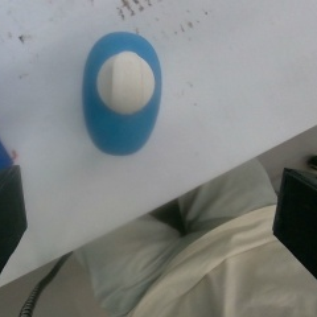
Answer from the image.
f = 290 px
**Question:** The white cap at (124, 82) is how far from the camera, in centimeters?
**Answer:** The white cap at (124, 82) sits about 15.4 centimeters away.

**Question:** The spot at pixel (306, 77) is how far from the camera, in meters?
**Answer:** Maybe 0.382 meters.

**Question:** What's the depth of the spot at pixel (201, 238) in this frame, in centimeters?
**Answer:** Estimated at 53.2 centimeters.

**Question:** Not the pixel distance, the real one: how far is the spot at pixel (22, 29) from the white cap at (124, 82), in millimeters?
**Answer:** Around 230 millimeters, point to point.

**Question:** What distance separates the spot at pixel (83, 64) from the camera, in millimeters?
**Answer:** About 328 millimeters.

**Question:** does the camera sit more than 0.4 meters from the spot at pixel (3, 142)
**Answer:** no

